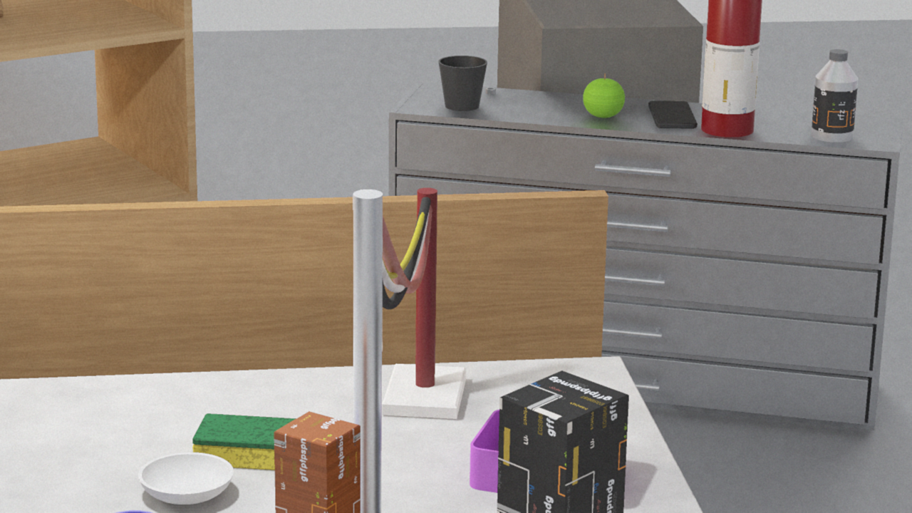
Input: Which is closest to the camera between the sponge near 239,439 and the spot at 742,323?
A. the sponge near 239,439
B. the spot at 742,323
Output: A
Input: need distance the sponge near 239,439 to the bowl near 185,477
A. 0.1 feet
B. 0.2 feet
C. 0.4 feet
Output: B
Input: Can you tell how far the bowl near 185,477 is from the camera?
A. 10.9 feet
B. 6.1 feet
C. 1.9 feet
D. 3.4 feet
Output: B
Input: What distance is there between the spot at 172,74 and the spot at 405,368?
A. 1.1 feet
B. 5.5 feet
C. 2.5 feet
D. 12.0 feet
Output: C
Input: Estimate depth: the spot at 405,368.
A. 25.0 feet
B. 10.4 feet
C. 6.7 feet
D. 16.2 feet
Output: C
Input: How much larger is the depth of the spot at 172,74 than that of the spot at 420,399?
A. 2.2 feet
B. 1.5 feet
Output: A
